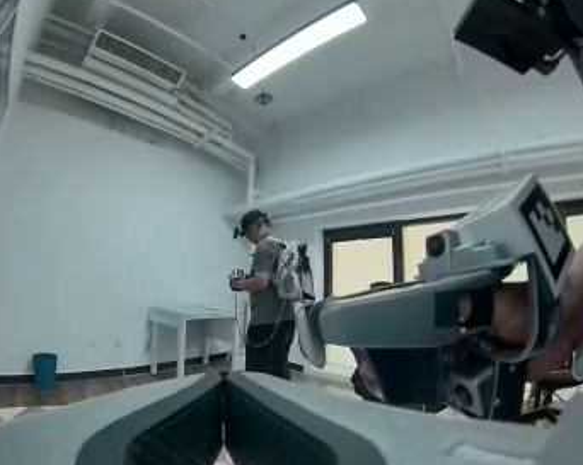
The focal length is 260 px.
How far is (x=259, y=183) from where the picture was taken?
3760 mm

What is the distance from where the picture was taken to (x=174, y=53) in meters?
2.28

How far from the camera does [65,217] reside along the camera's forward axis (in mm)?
1765

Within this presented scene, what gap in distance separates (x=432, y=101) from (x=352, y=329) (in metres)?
3.34

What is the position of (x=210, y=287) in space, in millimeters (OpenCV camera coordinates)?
(-1030, 709, 3143)

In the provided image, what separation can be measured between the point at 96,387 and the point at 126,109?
273.7 cm

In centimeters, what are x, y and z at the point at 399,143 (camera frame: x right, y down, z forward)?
(122.3, -97.8, 282.4)

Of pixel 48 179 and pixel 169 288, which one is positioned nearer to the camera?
pixel 48 179

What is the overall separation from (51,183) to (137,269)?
1226 mm

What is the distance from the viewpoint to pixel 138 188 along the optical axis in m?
2.47

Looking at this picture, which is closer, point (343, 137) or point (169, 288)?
point (169, 288)

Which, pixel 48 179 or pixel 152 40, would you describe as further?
pixel 152 40

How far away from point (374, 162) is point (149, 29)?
9.065 ft

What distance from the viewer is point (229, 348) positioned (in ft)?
10.56

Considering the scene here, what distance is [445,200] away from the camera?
8.805 ft

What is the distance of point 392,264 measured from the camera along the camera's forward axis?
2995mm

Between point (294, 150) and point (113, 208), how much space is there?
2.43m

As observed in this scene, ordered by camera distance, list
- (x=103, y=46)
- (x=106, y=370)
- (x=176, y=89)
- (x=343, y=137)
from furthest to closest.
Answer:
(x=343, y=137)
(x=176, y=89)
(x=106, y=370)
(x=103, y=46)

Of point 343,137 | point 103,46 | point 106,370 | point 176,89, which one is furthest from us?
point 343,137

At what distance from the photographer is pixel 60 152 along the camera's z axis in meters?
1.76

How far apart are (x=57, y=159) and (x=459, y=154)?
3.52 meters

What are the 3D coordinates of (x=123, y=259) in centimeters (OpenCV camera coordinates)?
(-168.4, 26.7, 221.9)

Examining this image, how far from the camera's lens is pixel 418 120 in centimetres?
273.7
